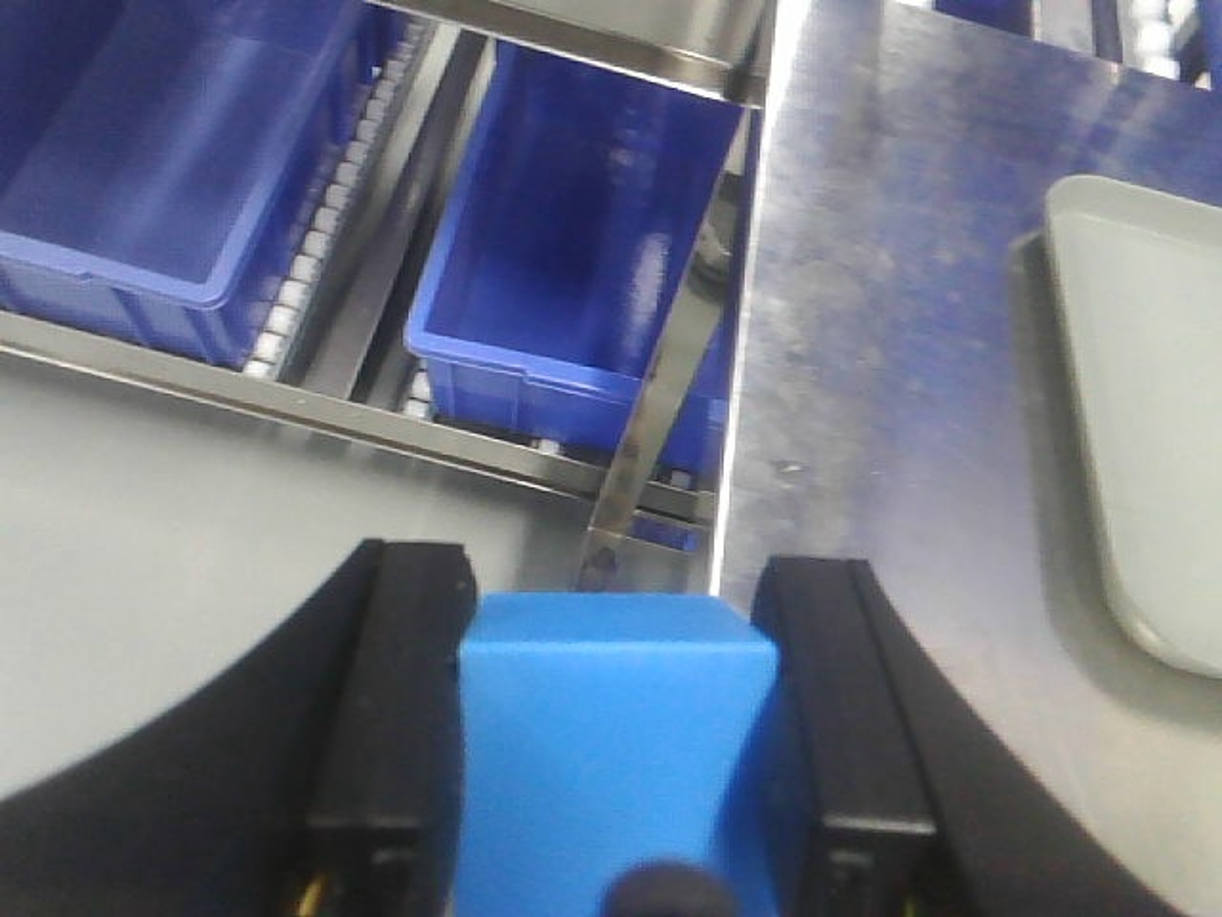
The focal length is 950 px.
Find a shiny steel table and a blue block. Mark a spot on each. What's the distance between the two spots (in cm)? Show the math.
Shiny steel table: pixel (898, 381), depth ≈ 36.7 cm
Blue block: pixel (613, 763), depth ≈ 9.9 cm
Difference in the image plane ≈ 12.6 cm
Depth difference = 36.7 − 9.9 = 26.8 cm
Straight-line distance = √(difference in the image plane² + depth difference²) = √(12.6² + 26.8²) = 29.6 cm
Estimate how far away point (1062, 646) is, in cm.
31.3
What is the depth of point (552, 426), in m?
0.92
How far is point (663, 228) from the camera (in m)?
1.09
